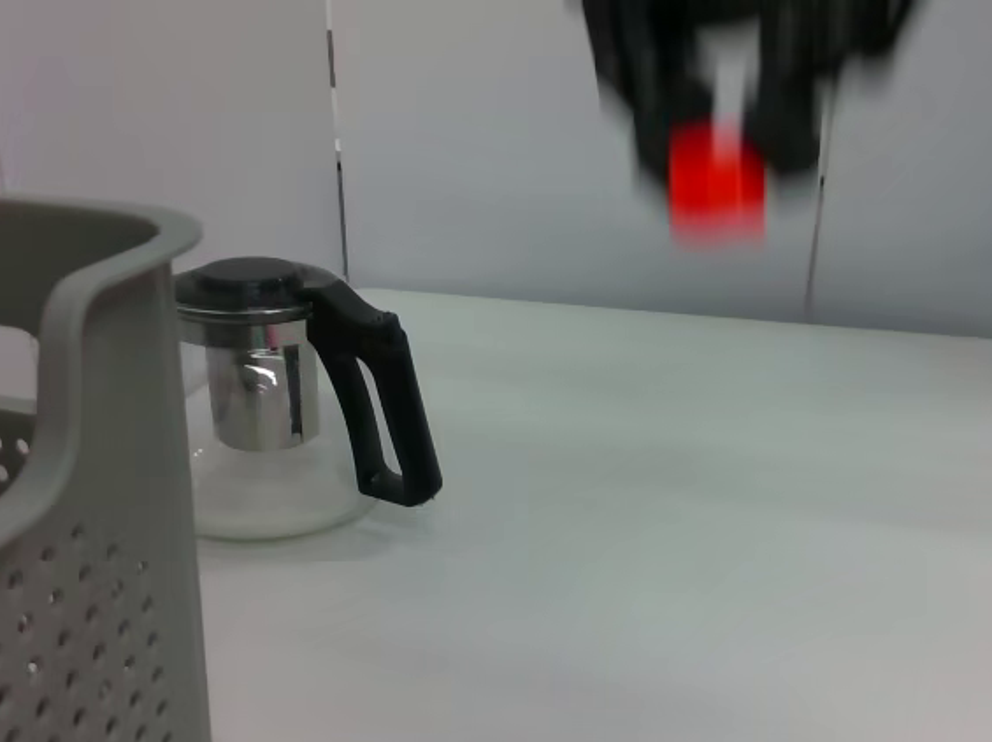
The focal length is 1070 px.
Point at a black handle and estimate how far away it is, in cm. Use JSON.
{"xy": [346, 328], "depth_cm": 47.0}
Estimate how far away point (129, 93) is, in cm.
61.0
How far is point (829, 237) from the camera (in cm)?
81.3
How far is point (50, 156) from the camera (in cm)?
55.6
